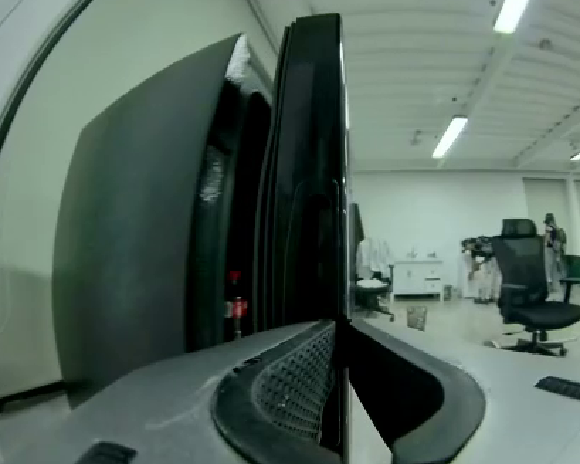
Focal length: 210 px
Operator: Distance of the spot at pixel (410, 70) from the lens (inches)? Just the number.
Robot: 76.1
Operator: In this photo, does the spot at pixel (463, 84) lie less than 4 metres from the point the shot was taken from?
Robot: Yes.
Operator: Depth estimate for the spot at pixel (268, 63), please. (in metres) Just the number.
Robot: 1.595
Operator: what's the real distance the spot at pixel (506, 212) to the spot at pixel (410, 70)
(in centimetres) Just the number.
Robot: 386.4
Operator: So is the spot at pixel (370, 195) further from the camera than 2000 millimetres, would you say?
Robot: Yes.
